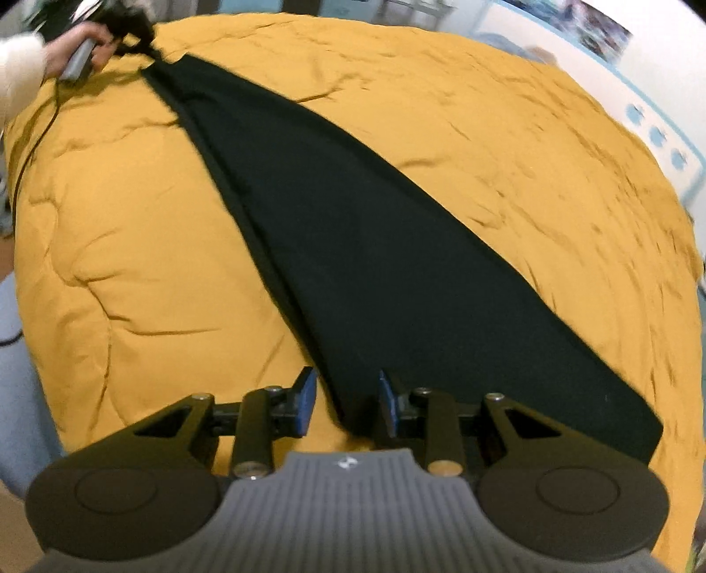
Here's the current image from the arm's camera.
[request] Distance of the yellow bedspread at column 132, row 220 relative to the spot at pixel column 358, row 90?
[reply] Roughly 486 mm.
[request] How much more distant from the viewpoint is the spot at pixel column 194, row 52 than the yellow bedspread at column 132, row 220?
[reply] Roughly 275 mm.
[request] Distance of the spot at pixel column 564, row 275 relative to the spot at pixel column 180, row 358?
[reply] Roughly 430 mm.
